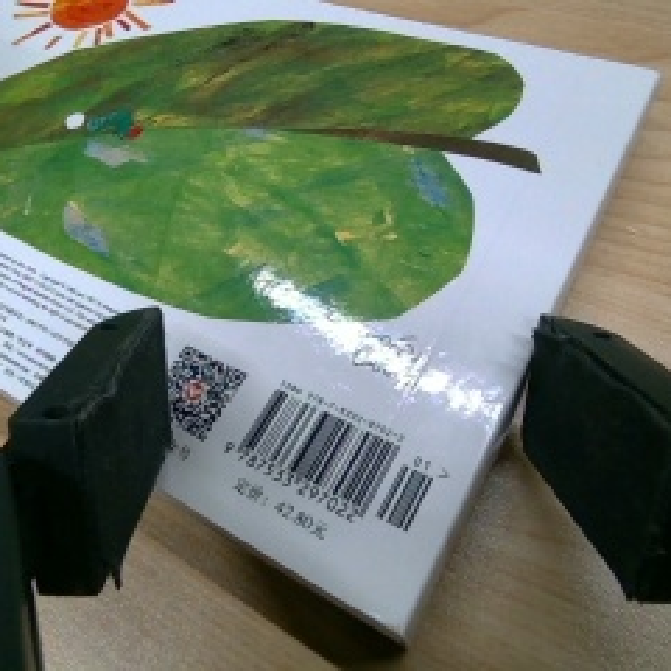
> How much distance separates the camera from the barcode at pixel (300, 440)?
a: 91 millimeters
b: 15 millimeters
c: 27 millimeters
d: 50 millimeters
a
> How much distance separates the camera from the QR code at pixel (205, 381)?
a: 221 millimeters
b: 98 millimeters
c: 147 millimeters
b
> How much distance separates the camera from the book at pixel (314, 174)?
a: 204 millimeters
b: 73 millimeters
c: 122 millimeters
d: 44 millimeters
c
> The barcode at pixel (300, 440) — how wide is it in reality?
10 millimeters
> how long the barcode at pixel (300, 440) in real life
21 millimeters
